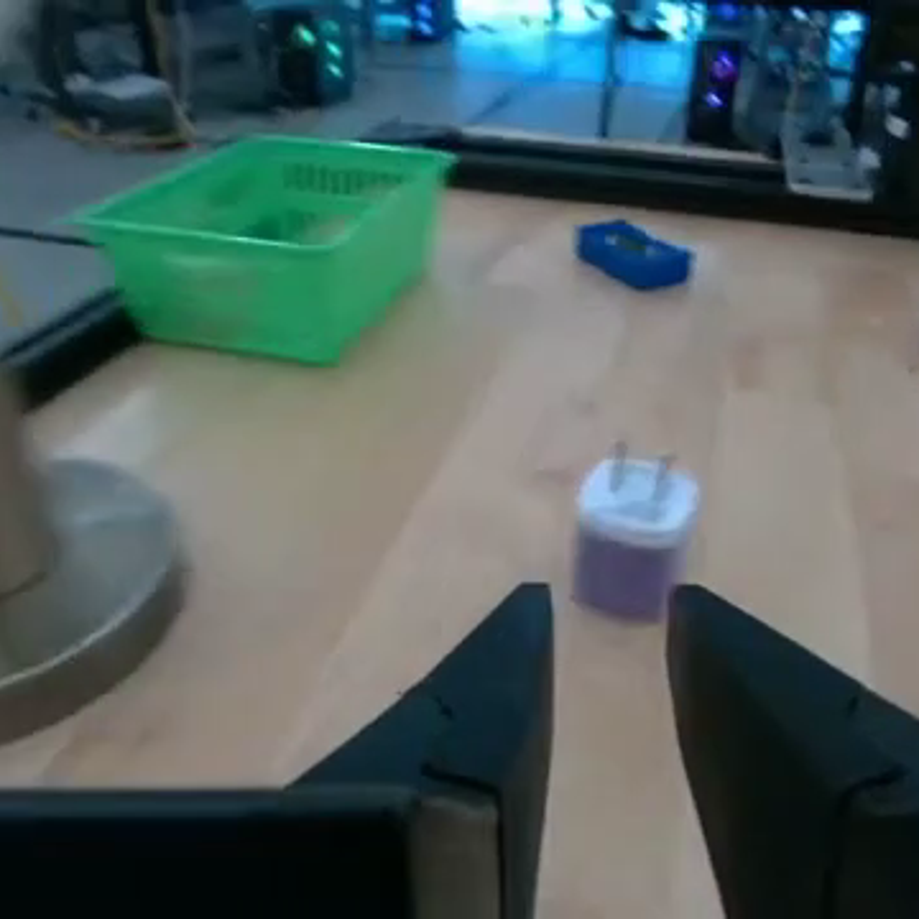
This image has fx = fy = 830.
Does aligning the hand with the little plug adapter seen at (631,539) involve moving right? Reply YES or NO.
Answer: YES.
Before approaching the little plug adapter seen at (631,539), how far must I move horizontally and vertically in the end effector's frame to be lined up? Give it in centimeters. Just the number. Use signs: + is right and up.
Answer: (1.6, -3.5)
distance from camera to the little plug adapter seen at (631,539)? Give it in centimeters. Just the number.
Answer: 21.4
